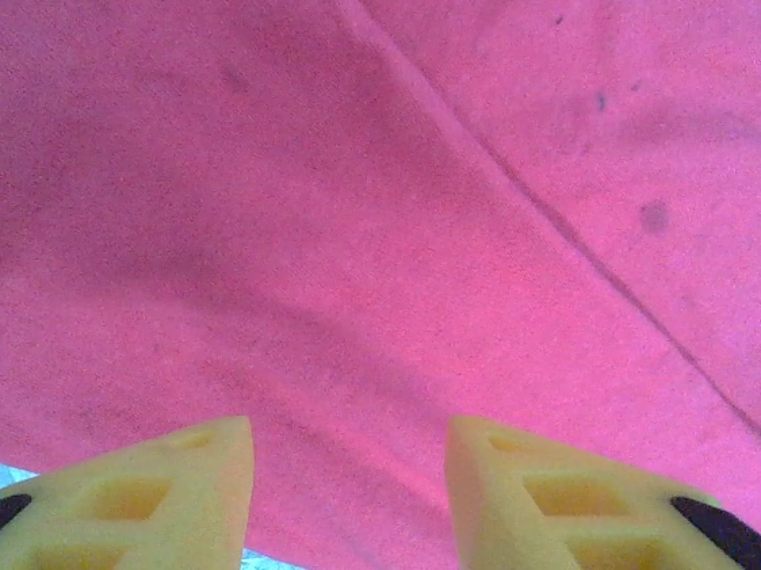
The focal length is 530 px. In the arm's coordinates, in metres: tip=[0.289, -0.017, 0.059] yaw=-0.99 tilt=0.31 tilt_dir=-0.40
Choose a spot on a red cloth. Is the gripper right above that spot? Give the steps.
Red cloth: pixel (354, 183)
Where the gripper would land: (300, 334)
Error right in the picture: about 0.014 m
Error up in the picture: about 0.038 m
Picture right, in the arm's axes = (cos(yaw), sin(yaw)) = (cos(-0.99), sin(-0.99)) = (0.549, -0.836)
Picture up, in the arm's axes = (-sin(yaw), cos(yaw)) = (0.836, 0.549)
Move = error right * picture right + error up * picture up = 0.014 * (0.549, -0.836) + 0.038 * (0.836, 0.549) = (0.039, 0.009) m
Target = tip + move = (0.289, -0.017) + (0.039, 0.009) = (0.328, -0.008) m
Distance to move = sqrt(0.039^2 + 0.009^2) = 0.040 m
Lined up (within 0.02 m)? 0.040 >= 0.02, so no
